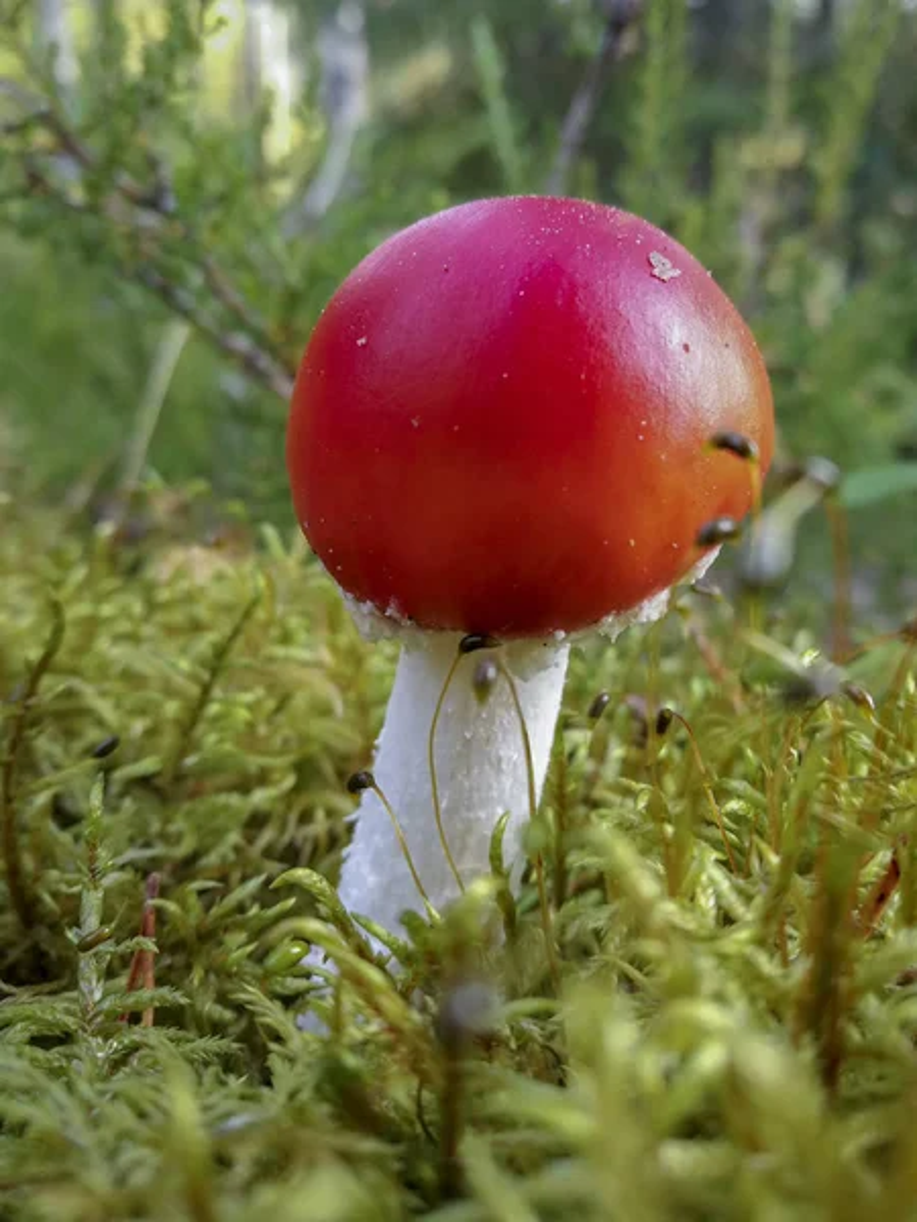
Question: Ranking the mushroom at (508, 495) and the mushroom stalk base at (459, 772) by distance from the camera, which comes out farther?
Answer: The mushroom stalk base

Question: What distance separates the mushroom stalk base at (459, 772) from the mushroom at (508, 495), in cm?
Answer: Around 2.9 centimeters

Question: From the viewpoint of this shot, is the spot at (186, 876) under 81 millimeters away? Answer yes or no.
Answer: No

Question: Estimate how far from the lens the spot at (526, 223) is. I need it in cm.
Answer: Around 10.0 centimeters

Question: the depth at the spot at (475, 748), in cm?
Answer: Around 11.6 centimeters

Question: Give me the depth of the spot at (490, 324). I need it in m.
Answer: Around 0.096 meters

